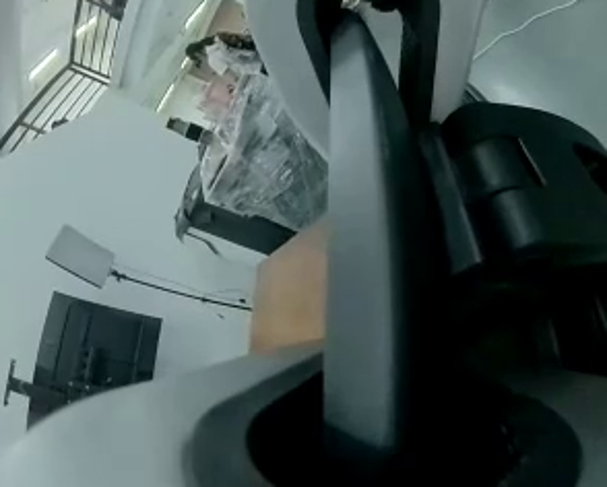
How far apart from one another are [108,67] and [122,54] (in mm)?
820

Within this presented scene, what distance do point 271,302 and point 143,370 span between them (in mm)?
1198

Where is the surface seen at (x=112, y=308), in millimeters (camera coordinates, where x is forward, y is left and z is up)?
(1881, 1173, -425)

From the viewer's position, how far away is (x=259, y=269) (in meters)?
1.379

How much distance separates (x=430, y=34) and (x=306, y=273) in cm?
90.9

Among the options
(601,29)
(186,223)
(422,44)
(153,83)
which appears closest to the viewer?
(422,44)

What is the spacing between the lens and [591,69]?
80.3 cm

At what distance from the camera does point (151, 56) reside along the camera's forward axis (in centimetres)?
480.9

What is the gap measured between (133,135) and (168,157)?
413 millimetres

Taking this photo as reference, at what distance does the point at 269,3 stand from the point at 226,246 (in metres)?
2.383

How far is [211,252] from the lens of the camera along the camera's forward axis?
2461 mm

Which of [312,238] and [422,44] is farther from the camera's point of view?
[312,238]

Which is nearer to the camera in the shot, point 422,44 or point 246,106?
point 422,44

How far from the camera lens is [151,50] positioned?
176.41 inches

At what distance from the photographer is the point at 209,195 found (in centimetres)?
156.1

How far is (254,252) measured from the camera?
8.218ft

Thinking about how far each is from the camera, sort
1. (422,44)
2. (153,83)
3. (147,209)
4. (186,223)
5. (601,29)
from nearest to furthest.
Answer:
(422,44), (601,29), (186,223), (147,209), (153,83)

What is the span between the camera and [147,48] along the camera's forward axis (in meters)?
3.983

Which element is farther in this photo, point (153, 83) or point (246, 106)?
point (153, 83)

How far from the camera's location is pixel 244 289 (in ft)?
8.030

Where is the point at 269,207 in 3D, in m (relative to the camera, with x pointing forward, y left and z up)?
(1.603, 0.176, 0.180)

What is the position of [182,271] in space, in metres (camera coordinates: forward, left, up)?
(2.287, 0.867, -0.213)

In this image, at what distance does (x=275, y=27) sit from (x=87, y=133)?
321.6cm
